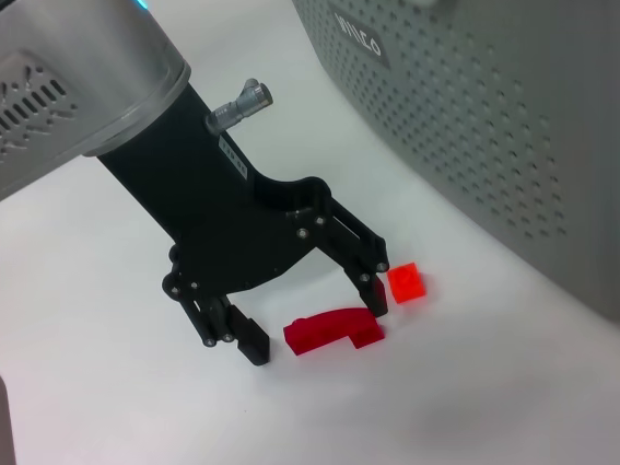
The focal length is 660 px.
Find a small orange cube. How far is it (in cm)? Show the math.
Pixel: (407, 283)
Opposite edges: (400, 266), (411, 300)
Span in pixels = sqrt((411 - 400)^2 + (300 - 266)^2) = 36 px
Actual span ≈ 1.7 cm
Distance from the camera = focal length * actual span / span in pixels = 660 * 1.7 / 36 = 31.2 cm
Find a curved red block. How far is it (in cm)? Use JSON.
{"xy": [334, 329], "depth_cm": 32.7}
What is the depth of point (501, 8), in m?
0.194
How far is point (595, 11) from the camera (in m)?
0.163
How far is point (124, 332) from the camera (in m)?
0.402
